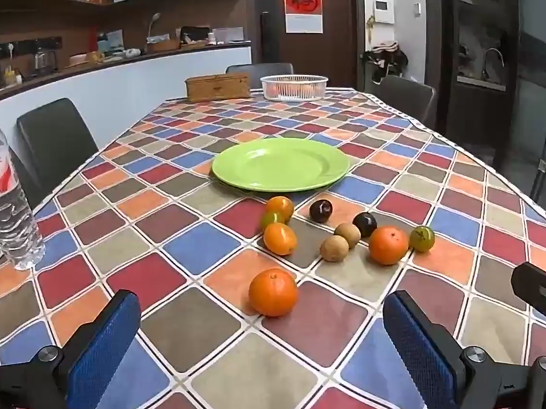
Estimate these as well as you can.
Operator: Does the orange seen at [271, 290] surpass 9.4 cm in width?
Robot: No
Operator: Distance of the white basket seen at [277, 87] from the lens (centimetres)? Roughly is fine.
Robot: 102 cm from the camera.
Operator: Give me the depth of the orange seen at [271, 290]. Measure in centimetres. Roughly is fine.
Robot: Roughly 22 cm from the viewpoint.
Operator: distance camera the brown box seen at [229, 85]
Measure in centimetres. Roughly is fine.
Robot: Depth: 109 cm.
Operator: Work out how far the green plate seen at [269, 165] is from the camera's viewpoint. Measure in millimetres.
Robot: Roughly 494 mm.
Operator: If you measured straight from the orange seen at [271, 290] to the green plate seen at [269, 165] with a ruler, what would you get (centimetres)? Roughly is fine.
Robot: About 30 cm apart.
